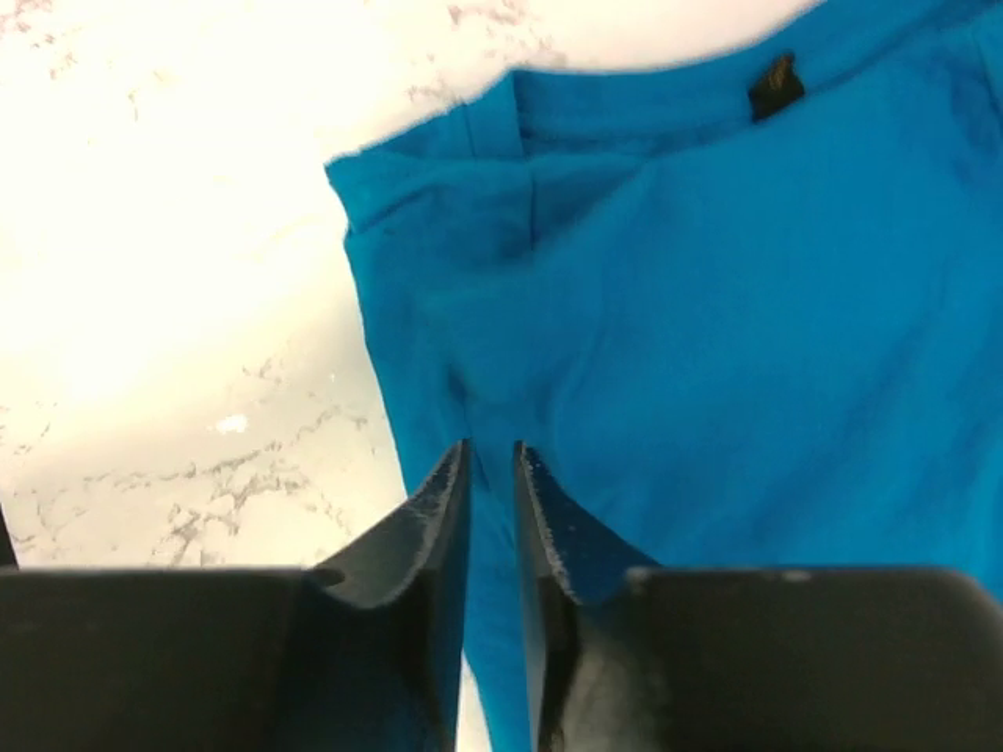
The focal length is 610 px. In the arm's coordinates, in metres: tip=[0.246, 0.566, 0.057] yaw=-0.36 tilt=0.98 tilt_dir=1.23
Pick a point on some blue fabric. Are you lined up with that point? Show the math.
Blue fabric: pixel (732, 320)
Spot straight below the gripper: (494, 460)
Offset right in the image ≈ 0.070 m
Offset up in the image ≈ 0.039 m
Image right, in the arm's axes = (cos(yaw), sin(yaw)) = (cos(-0.36), sin(-0.36)) = (0.936, -0.352)
Image up, in the arm's axes = (-sin(yaw), cos(yaw)) = (0.352, 0.936)
Move = offset right × image right + offset up × image up = 0.070 × (0.936, -0.352) + 0.039 × (0.352, 0.936) = (0.079, 0.012) m
Goal = tip + move = (0.246, 0.566) + (0.079, 0.012) = (0.325, 0.578) m
Distance to move = √(0.079² + 0.012²) = 0.080 m
Lined up (within 0.02 m)? 0.080 ≥ 0.02, so no
